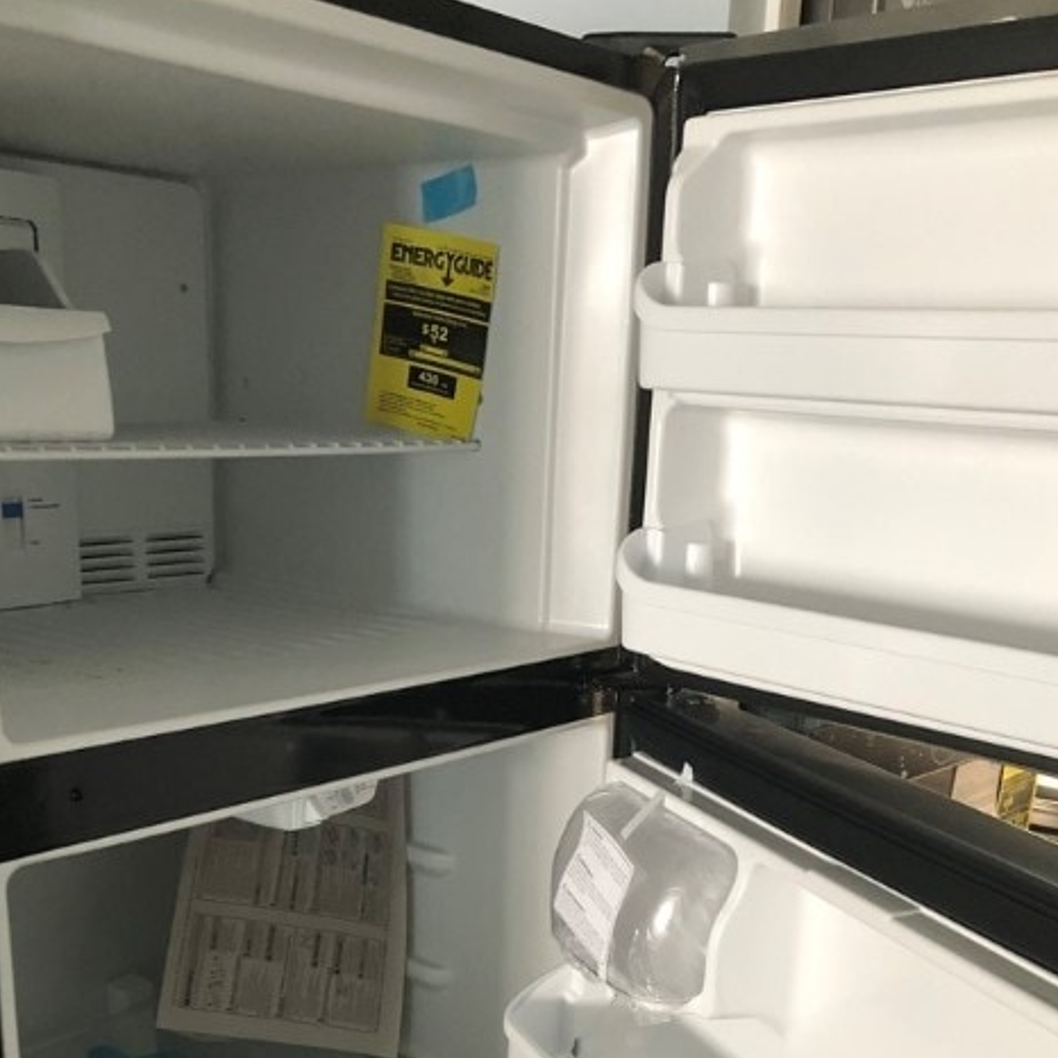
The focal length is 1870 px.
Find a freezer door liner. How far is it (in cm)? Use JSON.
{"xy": [911, 412], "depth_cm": 117.8}
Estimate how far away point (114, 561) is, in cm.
176.1
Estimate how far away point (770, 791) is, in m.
1.33
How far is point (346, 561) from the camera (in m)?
1.78
